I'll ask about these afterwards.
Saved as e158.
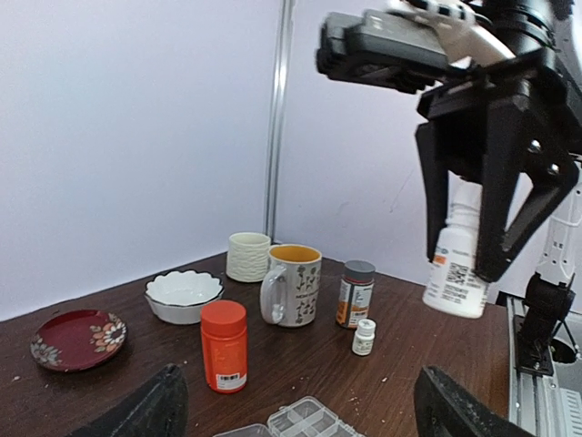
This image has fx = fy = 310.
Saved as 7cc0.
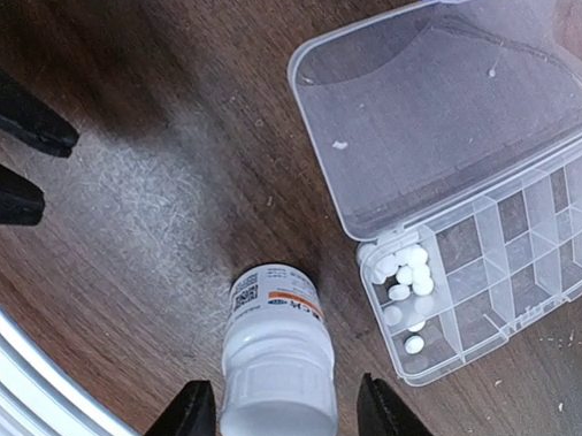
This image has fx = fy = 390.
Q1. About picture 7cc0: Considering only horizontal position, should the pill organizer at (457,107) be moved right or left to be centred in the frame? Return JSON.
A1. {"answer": "left"}

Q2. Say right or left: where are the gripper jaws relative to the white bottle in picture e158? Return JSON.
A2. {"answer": "left"}

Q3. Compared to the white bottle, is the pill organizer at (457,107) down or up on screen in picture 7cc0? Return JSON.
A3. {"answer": "up"}

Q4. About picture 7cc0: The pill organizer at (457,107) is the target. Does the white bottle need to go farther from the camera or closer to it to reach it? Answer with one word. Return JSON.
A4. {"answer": "farther"}

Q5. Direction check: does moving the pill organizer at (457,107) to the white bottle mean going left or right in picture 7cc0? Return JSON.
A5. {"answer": "left"}

